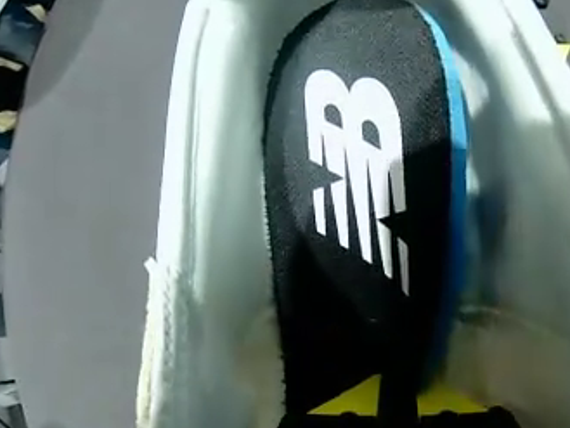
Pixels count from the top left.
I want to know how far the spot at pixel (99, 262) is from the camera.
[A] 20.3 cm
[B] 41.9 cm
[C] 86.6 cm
A
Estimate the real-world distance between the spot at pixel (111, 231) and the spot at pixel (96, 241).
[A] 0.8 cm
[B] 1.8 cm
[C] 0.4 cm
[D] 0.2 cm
B
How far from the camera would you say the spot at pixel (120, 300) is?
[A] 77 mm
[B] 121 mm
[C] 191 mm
C
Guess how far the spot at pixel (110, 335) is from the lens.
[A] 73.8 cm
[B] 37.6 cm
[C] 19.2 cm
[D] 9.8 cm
C
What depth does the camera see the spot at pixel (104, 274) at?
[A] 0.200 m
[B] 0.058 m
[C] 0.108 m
A
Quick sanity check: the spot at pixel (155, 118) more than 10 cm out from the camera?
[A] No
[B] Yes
B
